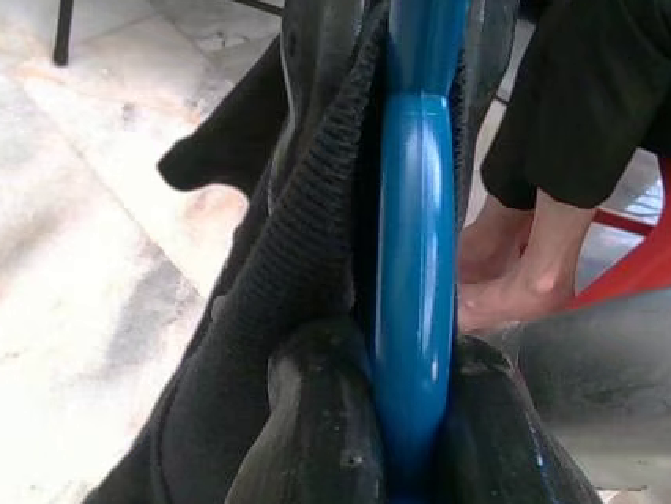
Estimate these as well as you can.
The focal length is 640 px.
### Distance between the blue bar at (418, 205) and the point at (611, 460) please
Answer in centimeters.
24.9

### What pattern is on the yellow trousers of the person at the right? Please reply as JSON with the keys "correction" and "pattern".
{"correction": "The trousers are black, not yellow", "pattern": "none visible, they look plain"}

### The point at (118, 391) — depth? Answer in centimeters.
83.0

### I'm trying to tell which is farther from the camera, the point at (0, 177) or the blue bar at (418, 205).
point at (0, 177)

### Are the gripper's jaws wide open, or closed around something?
Closed around something

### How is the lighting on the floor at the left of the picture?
Very bright, nearly washed out

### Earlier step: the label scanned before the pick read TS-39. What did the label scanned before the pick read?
TS-39

